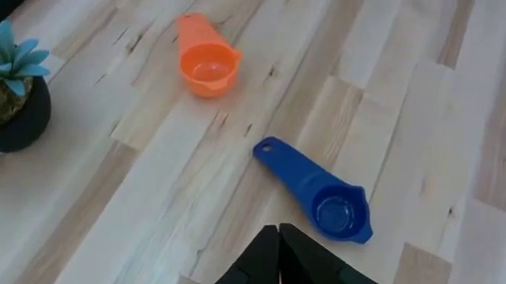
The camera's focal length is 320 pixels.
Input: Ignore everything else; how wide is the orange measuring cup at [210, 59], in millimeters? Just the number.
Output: 62
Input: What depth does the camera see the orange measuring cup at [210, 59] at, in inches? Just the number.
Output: 13.6
